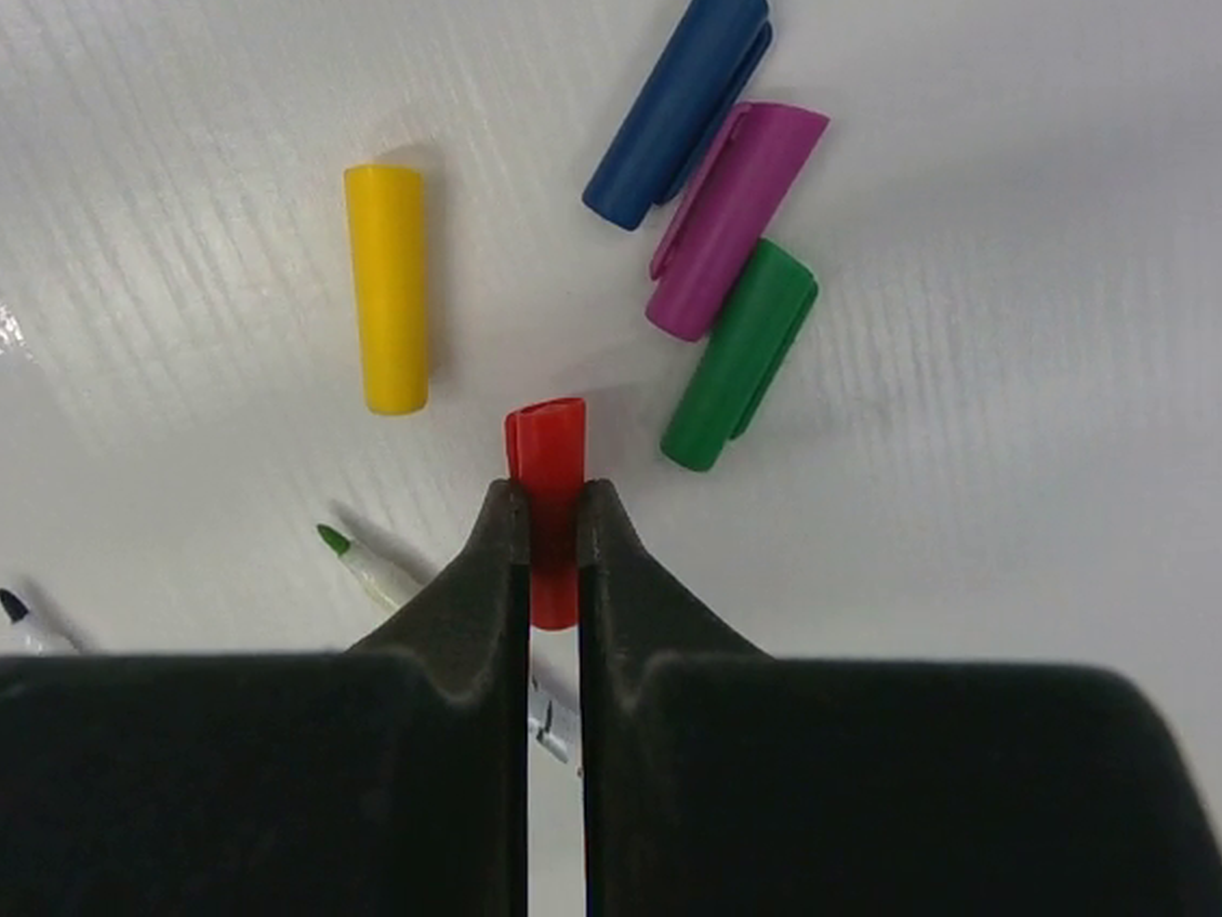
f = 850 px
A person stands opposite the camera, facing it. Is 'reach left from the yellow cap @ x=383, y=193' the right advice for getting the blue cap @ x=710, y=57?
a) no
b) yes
b) yes
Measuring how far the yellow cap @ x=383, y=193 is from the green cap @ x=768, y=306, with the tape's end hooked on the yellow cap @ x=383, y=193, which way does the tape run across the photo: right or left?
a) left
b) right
b) right
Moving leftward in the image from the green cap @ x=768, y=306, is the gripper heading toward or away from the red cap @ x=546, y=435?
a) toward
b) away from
a) toward
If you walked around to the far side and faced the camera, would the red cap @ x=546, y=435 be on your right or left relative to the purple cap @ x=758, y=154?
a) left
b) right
b) right
